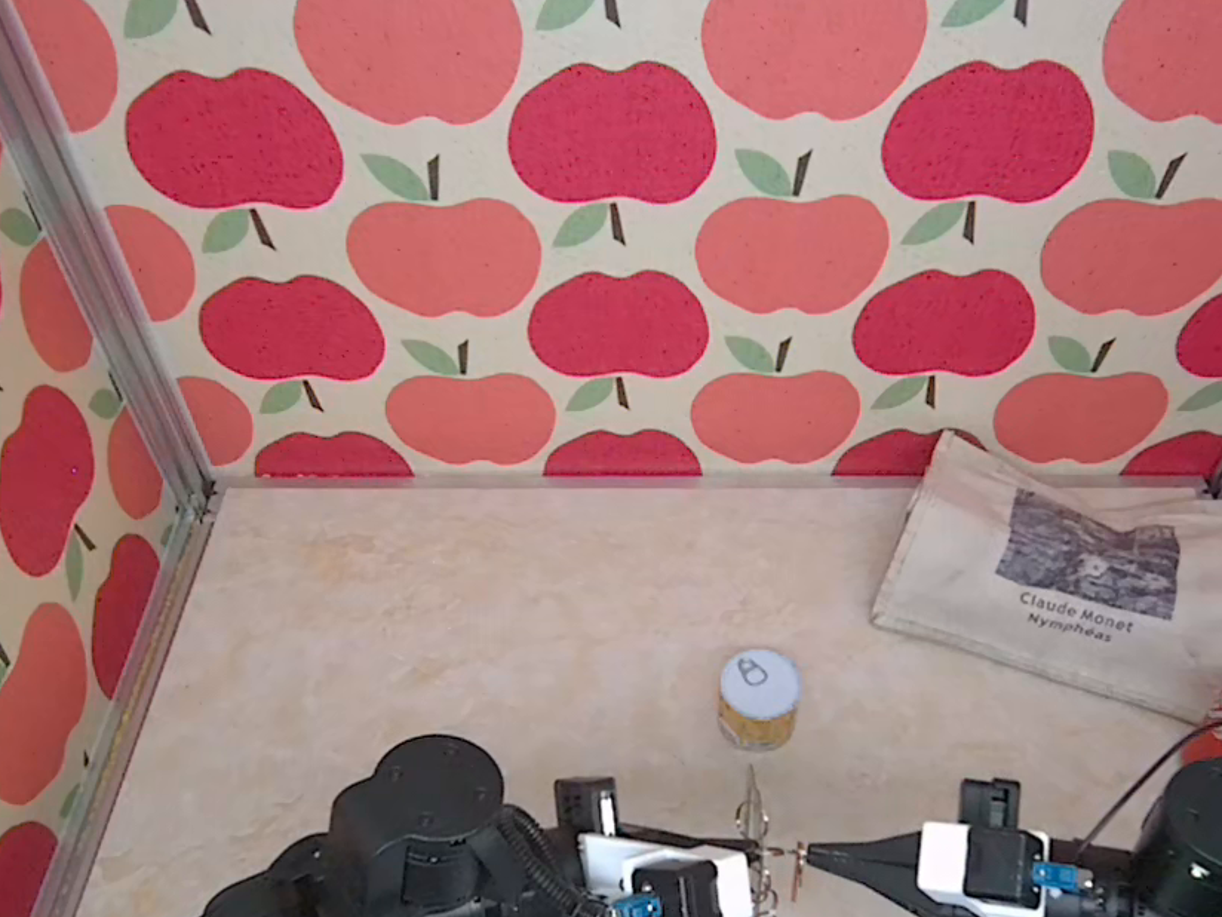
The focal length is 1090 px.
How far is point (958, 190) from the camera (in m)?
1.026
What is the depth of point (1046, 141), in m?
0.988
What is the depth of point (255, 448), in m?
1.262
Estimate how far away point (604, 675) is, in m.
1.075
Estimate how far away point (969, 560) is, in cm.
106.8
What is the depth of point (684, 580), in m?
1.152
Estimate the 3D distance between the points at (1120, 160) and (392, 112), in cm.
66.1
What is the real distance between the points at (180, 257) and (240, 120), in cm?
16.9
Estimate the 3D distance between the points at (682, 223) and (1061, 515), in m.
0.487
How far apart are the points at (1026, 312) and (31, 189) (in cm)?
95.6
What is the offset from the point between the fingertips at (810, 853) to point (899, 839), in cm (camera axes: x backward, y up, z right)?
2.0, 1.3, 4.3
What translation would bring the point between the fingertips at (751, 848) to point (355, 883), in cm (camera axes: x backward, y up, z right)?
13.5, 1.7, -18.1
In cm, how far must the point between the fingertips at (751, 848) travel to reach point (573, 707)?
47.5
